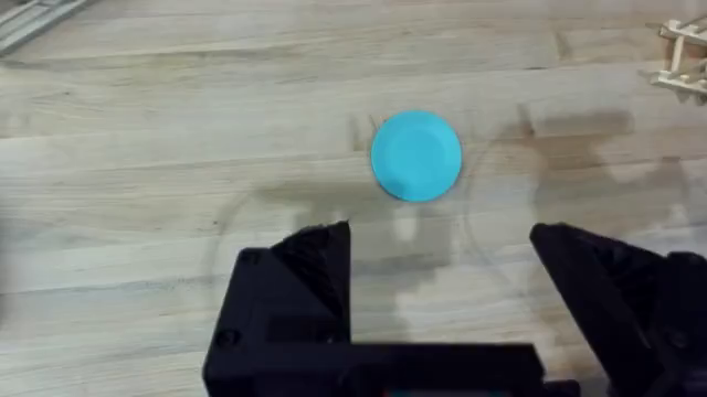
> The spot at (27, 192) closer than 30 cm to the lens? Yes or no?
no
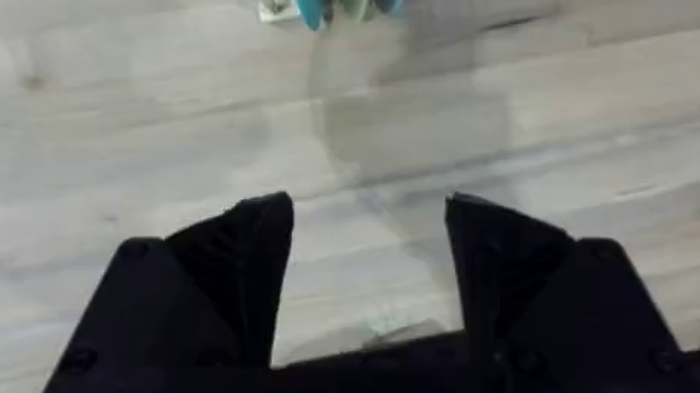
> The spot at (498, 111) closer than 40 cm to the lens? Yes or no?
no
